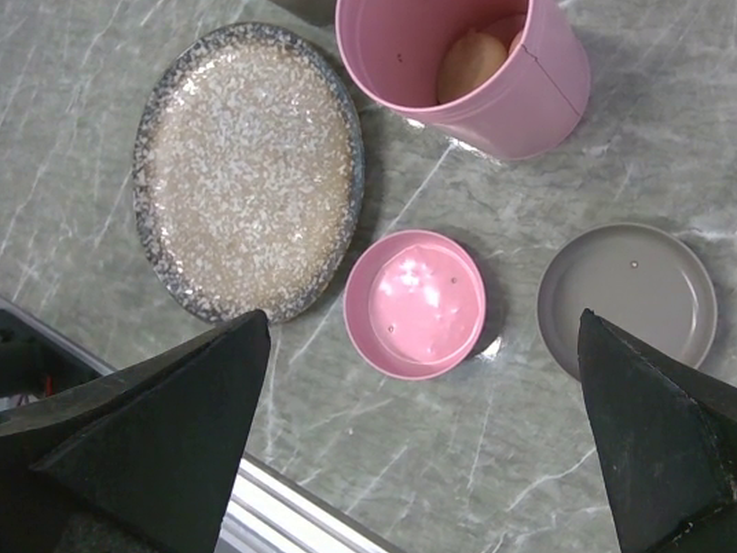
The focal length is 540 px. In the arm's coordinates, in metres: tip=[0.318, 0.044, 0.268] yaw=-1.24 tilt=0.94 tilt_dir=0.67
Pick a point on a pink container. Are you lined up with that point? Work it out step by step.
Pink container: at (415, 301)
Going straight down, the gripper lands at: (583, 281)
Gap right in the picture ≈ -0.129 m
Gap up in the picture ≈ -0.019 m
Picture right, in the arm's axes = (cos(yaw), sin(yaw)) = (cos(-1.24), sin(-1.24)) = (0.325, -0.946)
Picture up, in the arm's axes = (-sin(yaw), cos(yaw)) = (0.946, 0.325)
Move = gap right × picture right + gap up × picture up = -0.129 × (0.325, -0.946) + (-0.019) × (0.946, 0.325) = (-0.060, 0.116) m
Goal = tip + move = (0.318, 0.044) + (-0.060, 0.116) = (0.258, 0.160) m
Distance to move = √((-0.060)² + 0.116²) = 0.131 m
Lined up (within 0.02 m)? 0.131 ≥ 0.02, so no
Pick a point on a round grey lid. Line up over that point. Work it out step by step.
Round grey lid: at (629, 273)
Going straight down, the gripper lands at: (583, 281)
Gap right in the picture ≈ 0.029 m
Gap up in the picture ≈ 0.006 m
Picture right, in the arm's axes = (cos(yaw), sin(yaw)) = (cos(-1.24), sin(-1.24)) = (0.325, -0.946)
Picture up, in the arm's axes = (-sin(yaw), cos(yaw)) = (0.946, 0.325)
Move = gap right × picture right + gap up × picture up = 0.029 × (0.325, -0.946) + 0.006 × (0.946, 0.325) = (0.015, -0.025) m
Goal = tip + move = (0.318, 0.044) + (0.015, -0.025) = (0.333, 0.019) m
Distance to move = √(0.015² + (-0.025)²) = 0.029 m
Already lined up (within 0.02 m)? 0.029 ≥ 0.02, so no
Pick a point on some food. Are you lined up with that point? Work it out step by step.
Food: at (473, 59)
Going straight down, the gripper lands at: (583, 281)
Gap right in the picture ≈ -0.069 m
Gap up in the picture ≈ 0.153 m
Picture right, in the arm's axes = (cos(yaw), sin(yaw)) = (cos(-1.24), sin(-1.24)) = (0.325, -0.946)
Picture up, in the arm's axes = (-sin(yaw), cos(yaw)) = (0.946, 0.325)
Move = gap right × picture right + gap up × picture up = -0.069 × (0.325, -0.946) + 0.153 × (0.946, 0.325) = (0.122, 0.115) m
Goal = tip + move = (0.318, 0.044) + (0.122, 0.115) = (0.440, 0.159) m
Distance to move = √(0.122² + 0.115²) = 0.168 m
Lined up (within 0.02 m)? 0.168 ≥ 0.02, so no
